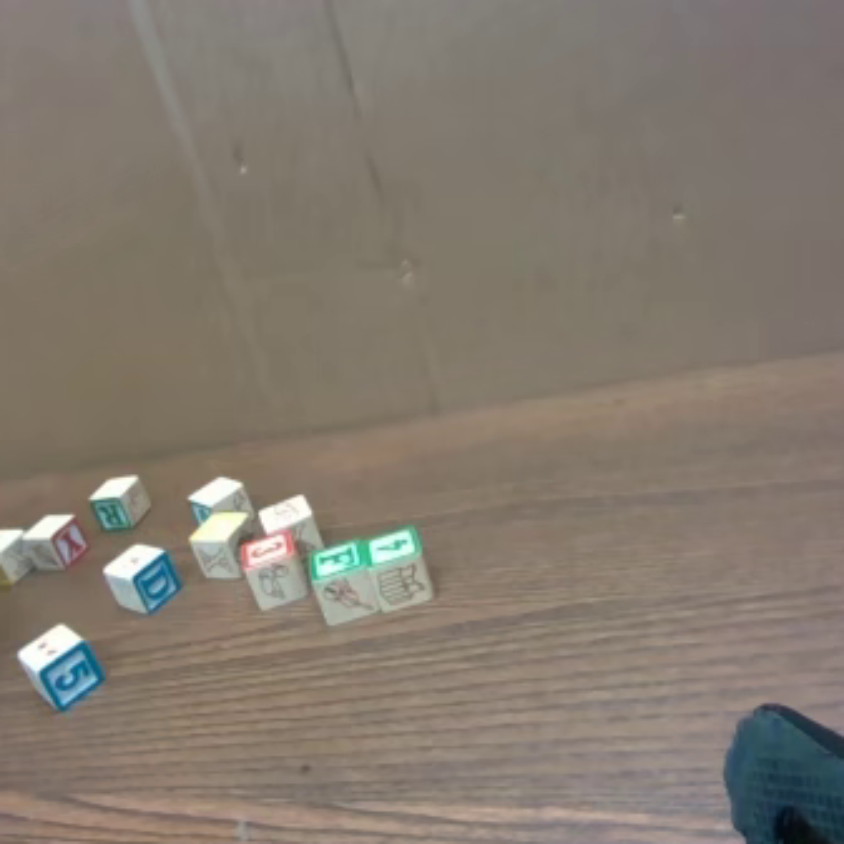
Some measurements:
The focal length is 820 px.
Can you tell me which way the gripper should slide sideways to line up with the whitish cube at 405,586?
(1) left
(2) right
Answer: (2) right
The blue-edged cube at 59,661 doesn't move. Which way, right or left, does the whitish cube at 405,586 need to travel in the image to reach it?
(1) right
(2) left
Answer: (2) left
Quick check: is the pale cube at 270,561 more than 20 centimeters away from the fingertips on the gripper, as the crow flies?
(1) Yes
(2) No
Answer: (1) Yes
